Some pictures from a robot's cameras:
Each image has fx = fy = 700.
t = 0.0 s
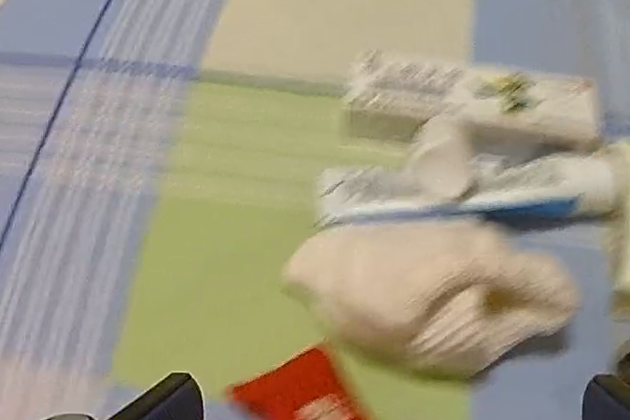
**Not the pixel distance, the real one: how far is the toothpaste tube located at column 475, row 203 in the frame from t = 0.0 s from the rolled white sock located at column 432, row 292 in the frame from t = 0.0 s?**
6.9cm.

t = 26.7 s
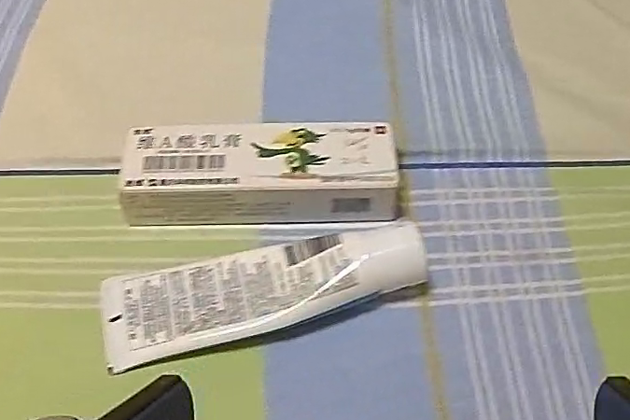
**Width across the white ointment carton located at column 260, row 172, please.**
4.7cm.

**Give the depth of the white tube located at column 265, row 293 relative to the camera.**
28.3cm.

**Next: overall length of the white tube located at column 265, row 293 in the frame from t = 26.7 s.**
14.2cm.

